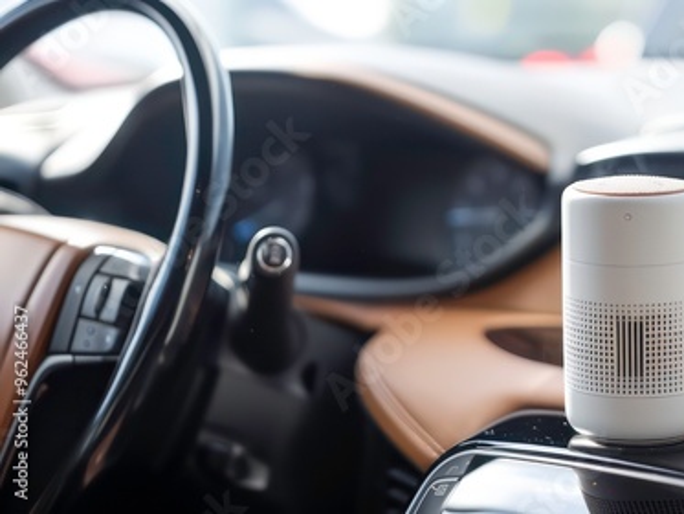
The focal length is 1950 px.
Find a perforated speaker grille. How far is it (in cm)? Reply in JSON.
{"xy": [635, 347], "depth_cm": 114.1}
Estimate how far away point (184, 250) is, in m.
1.22
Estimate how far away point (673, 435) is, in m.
1.17
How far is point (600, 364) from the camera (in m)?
1.15
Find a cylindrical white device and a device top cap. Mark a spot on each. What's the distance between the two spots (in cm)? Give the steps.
Cylindrical white device: at (635, 307), depth ≈ 113.4 cm
Device top cap: at (633, 186), depth ≈ 115.6 cm
Difference across the image ≈ 7.1 cm
Depth difference = 115.6 - 113.4 = 2.2 cm
Straight-line distance = sqrt(difference across the image^2 + depth difference^2) = sqrt(7.1^2 + 2.2^2) = 7.4 cm
